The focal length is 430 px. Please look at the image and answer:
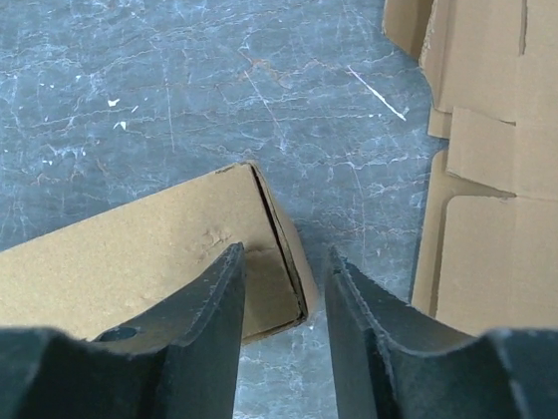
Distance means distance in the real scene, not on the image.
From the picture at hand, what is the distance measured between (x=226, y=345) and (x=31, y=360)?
74mm

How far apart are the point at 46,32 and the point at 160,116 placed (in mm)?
154

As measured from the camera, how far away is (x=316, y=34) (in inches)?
14.76

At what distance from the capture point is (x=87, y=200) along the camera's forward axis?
1.208 feet

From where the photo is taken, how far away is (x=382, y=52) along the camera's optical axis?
0.36m

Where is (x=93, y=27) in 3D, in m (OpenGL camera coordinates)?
(-0.176, 0.172, -0.407)

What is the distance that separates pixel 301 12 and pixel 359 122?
0.387 feet

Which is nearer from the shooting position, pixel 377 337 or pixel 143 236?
pixel 377 337

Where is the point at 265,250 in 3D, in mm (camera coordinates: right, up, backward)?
(-5, -15, -158)

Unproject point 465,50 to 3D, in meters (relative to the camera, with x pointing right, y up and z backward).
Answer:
(0.153, 0.130, -0.345)

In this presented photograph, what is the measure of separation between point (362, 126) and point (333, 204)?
0.07m

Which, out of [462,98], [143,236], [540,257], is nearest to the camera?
[143,236]

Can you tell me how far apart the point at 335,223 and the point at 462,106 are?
13.7 cm

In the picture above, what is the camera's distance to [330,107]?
0.36 m

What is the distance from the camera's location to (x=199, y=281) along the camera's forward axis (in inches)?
4.25

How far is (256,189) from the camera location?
0.531 ft

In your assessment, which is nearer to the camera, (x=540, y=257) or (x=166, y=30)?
(x=540, y=257)

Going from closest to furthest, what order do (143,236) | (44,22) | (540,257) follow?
(143,236) → (540,257) → (44,22)

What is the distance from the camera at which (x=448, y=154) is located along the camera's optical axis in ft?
1.01

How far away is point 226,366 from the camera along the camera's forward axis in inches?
4.13

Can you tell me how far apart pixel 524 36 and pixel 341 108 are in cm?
16.1

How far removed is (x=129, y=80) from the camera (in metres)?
0.39

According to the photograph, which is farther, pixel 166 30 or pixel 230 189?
pixel 166 30
